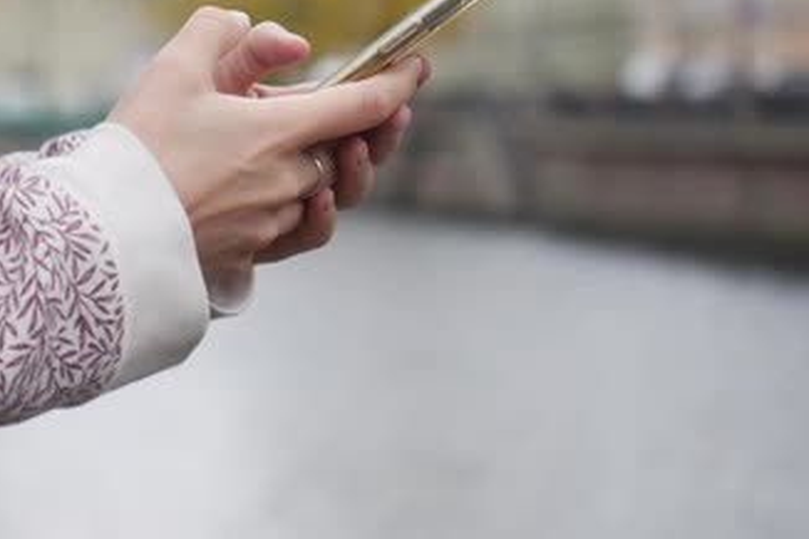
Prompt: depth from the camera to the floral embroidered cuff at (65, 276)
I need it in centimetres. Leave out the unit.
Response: 142.3

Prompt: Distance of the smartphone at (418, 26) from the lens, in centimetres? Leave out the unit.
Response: 152.0

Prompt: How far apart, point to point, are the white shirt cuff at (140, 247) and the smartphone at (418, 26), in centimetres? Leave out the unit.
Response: 17.9

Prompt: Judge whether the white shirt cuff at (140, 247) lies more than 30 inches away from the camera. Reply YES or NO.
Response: YES

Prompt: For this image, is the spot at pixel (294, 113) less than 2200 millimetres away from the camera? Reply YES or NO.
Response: YES

